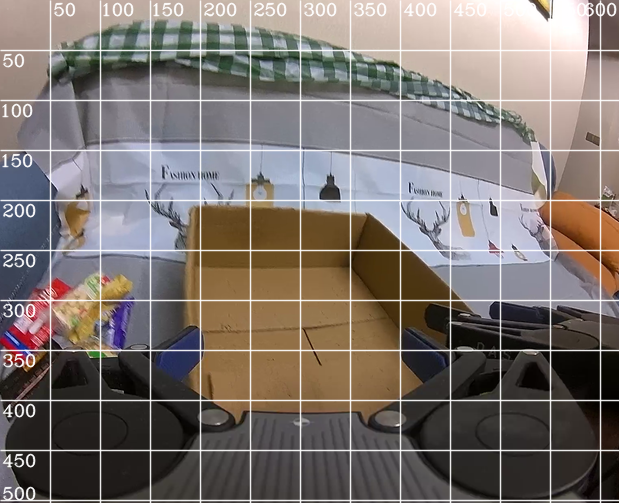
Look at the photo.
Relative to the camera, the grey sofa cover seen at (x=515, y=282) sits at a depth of 674 mm.
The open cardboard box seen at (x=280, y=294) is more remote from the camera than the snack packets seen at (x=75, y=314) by 131 mm.
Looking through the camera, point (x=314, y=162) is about 666 mm away.
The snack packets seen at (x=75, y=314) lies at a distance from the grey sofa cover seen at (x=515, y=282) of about 931 mm.
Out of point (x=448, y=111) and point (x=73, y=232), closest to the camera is point (x=73, y=232).
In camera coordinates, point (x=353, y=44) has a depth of 669 mm.
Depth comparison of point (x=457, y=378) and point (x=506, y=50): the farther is point (x=506, y=50).
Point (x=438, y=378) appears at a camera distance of 74 mm.
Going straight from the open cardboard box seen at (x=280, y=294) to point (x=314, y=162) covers 364 mm.
